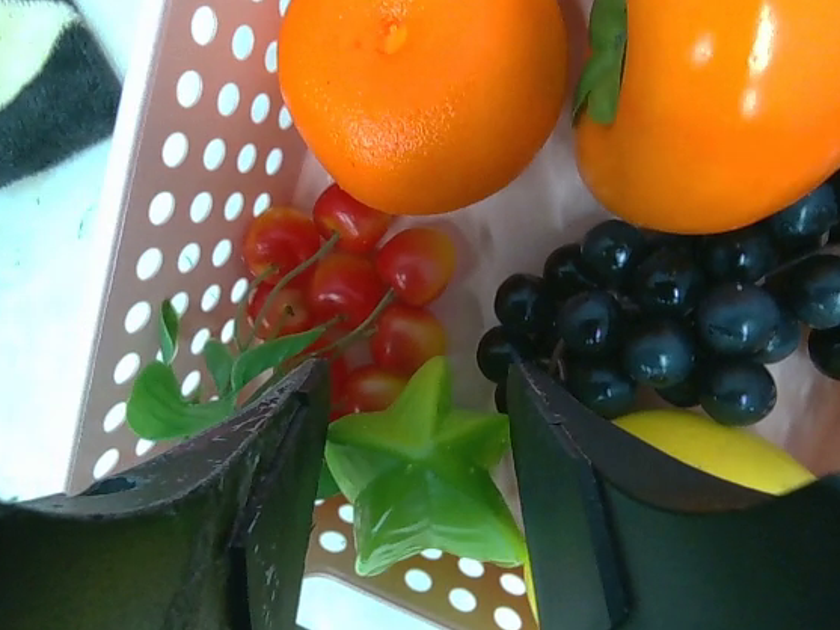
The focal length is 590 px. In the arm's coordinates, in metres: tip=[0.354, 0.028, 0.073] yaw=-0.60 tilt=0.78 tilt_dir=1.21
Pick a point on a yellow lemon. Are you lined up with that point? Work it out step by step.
Yellow lemon: at (735, 455)
Spot straight below the gripper: (449, 338)
Offset right in the picture: about 0.077 m
Offset up in the picture: about -0.019 m
Picture right, in the arm's axes = (cos(yaw), sin(yaw)) = (cos(-0.60), sin(-0.60)) = (0.825, -0.565)
Picture up, in the arm's axes = (-sin(yaw), cos(yaw)) = (0.565, 0.825)
Move = offset right * picture right + offset up * picture up = 0.077 * (0.825, -0.565) + (-0.019) * (0.565, 0.825) = (0.053, -0.059) m
Target = tip + move = (0.354, 0.028) + (0.053, -0.059) = (0.407, -0.031) m
Length of the move = sqrt(0.053^2 + (-0.059)^2) = 0.079 m
Lined up (within 0.02 m)? 0.079 >= 0.02, so no
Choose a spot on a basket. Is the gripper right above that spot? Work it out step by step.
Basket: at (210, 151)
Spot straight below the gripper: (449, 338)
Offset right in the picture: about -0.058 m
Offset up in the picture: about 0.054 m
Picture right, in the arm's axes = (cos(yaw), sin(yaw)) = (cos(-0.60), sin(-0.60)) = (0.825, -0.565)
Picture up, in the arm's axes = (-sin(yaw), cos(yaw)) = (0.565, 0.825)
Move = offset right * picture right + offset up * picture up = -0.058 * (0.825, -0.565) + 0.054 * (0.565, 0.825) = (-0.017, 0.077) m
Target = tip + move = (0.354, 0.028) + (-0.017, 0.077) = (0.337, 0.105) m
Length of the move = sqrt((-0.017)^2 + 0.077^2) = 0.079 m
Lined up (within 0.02 m)? 0.079 >= 0.02, so no
